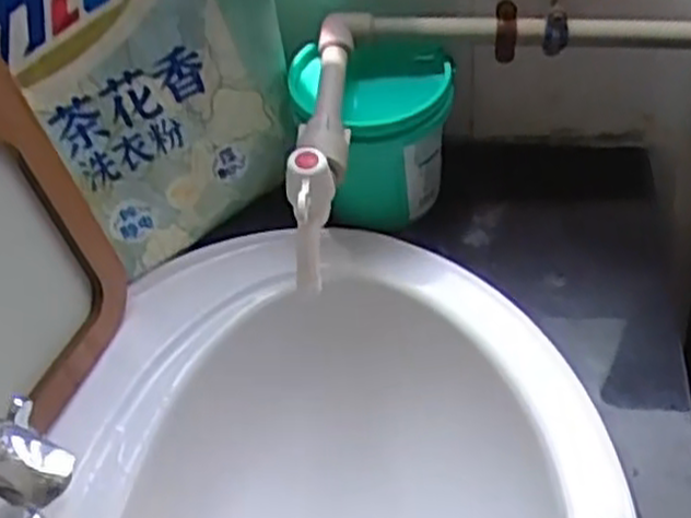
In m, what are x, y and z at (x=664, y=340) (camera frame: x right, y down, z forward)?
(0.245, 0.063, 0.659)

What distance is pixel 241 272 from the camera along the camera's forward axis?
716 millimetres

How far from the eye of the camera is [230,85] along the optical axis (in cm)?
67.3

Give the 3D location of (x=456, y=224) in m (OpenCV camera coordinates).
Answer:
(0.094, -0.029, 0.732)

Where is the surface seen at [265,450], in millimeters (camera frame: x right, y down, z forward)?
(-61, 147, 670)

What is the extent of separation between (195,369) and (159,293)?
0.242ft

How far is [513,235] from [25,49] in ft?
1.31

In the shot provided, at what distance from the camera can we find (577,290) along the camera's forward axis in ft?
2.28

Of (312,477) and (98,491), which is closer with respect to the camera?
(98,491)

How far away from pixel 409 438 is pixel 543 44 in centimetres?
32.2

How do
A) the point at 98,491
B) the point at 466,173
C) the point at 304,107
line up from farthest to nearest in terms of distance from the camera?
the point at 466,173 → the point at 304,107 → the point at 98,491

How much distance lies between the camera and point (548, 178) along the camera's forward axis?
78.7 centimetres

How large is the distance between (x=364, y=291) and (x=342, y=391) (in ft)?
0.27

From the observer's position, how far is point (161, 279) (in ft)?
2.30

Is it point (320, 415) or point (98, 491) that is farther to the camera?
point (320, 415)

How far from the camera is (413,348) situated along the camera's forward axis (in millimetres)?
681

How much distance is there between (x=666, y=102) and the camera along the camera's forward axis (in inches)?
28.84

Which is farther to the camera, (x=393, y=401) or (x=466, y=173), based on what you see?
(x=466, y=173)

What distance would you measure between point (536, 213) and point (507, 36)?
159 millimetres

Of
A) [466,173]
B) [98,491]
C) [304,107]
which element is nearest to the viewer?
[98,491]

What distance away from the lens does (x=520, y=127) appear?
0.77 metres

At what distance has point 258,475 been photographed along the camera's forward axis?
2.195 feet

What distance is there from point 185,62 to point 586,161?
0.37 metres
